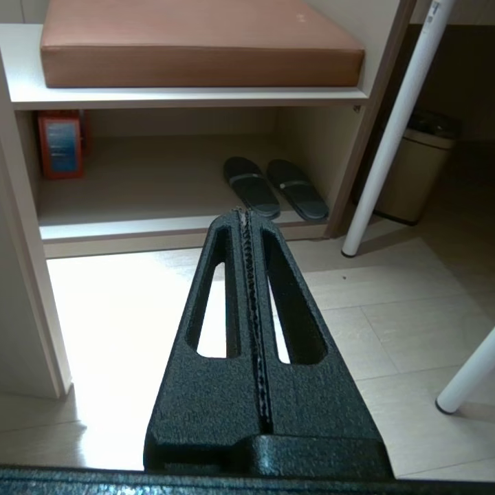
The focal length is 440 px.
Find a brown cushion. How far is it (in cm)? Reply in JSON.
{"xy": [119, 43], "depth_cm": 86.6}
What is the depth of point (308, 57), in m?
0.95
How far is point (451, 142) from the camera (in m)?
1.16
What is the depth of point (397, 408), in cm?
88.9
